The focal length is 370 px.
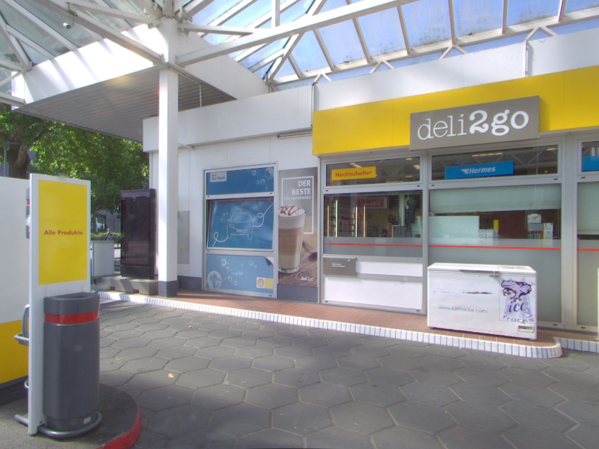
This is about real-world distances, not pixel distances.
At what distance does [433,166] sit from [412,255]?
4.97ft

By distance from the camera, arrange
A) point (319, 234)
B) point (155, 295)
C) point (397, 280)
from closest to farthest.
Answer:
point (397, 280) < point (319, 234) < point (155, 295)

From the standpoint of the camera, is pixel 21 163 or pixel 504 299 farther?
pixel 21 163

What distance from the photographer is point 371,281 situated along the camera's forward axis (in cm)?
685

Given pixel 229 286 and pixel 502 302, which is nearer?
pixel 502 302

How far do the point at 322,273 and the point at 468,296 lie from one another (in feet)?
9.13

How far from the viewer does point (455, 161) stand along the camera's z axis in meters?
7.64

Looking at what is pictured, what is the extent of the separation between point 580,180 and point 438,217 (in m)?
1.99

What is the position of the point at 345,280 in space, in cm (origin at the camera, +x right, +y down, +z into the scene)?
(88, 103, 708)

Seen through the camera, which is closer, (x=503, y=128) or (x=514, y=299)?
(x=514, y=299)

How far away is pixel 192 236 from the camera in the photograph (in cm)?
883

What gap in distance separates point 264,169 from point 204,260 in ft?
8.46

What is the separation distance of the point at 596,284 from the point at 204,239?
23.9 ft

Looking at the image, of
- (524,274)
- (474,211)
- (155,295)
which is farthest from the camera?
(155,295)

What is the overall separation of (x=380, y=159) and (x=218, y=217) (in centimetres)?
396

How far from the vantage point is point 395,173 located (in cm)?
913

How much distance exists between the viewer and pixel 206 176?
8.67m

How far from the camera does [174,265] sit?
26.3ft

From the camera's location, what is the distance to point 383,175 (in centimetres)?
959

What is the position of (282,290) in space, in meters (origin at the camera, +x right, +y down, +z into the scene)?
(-0.36, 1.33, 7.65)

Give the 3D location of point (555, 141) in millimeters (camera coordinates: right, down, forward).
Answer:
(3828, -1190, 5661)

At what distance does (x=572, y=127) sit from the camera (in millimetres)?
5307

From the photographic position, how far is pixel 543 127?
542 cm
